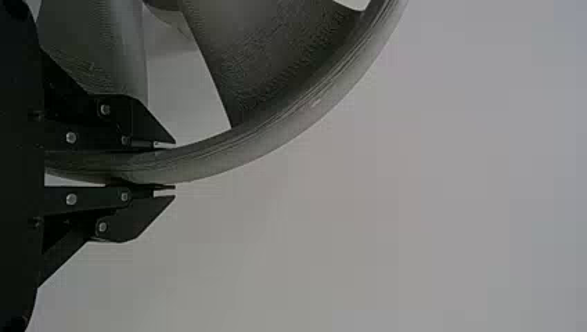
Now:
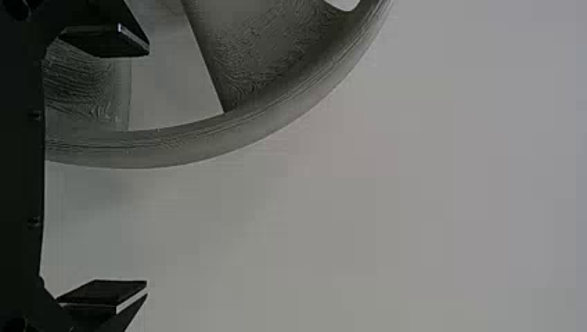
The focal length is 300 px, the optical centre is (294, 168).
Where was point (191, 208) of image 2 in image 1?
[193, 214]
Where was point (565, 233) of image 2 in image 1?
[528, 258]
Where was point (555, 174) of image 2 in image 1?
[523, 205]
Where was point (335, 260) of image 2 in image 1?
[319, 269]
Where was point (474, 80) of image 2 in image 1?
[456, 114]
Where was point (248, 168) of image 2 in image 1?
[246, 181]
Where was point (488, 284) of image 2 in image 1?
[455, 299]
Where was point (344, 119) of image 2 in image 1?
[335, 143]
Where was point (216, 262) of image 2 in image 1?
[212, 263]
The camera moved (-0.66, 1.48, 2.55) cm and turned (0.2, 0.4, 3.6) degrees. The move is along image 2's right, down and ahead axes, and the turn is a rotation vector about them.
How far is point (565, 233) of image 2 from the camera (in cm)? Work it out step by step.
Match in image 1: (528, 258)
Lens distortion: small
Corrected for the turn = (528, 258) rotated by (-0.2, -0.4, -3.6) degrees = (530, 244)
Disparity in x = 530 − 565 = -35 px
Pixels from centre = 530 − 294 = 236 px
Depth = (focal length × move right − pixels from centre × move ahead) ÷ disparity = (300 × (-0.66) − 236 × 2.55) ÷ (-35) = (-198 − 601.8) ÷ (-35) = -799.8 ÷ (-35) = 22.9 cm
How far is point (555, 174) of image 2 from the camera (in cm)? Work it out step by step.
Match in image 1: (523, 205)
Lens distortion: small
Corrected for the turn = (523, 205) rotated by (-0.2, -0.4, -3.6) degrees = (522, 192)
Disparity in x = 522 − 555 = -33 px
Pixels from centre = 522 − 294 = 228 px
Depth = (focal length × move right − pixels from centre × move ahead) ÷ disparity = (300 × (-0.66) − 228 × 2.55) ÷ (-33) = (-198 − 581.4) ÷ (-33) = -779.4 ÷ (-33) = 23.6 cm
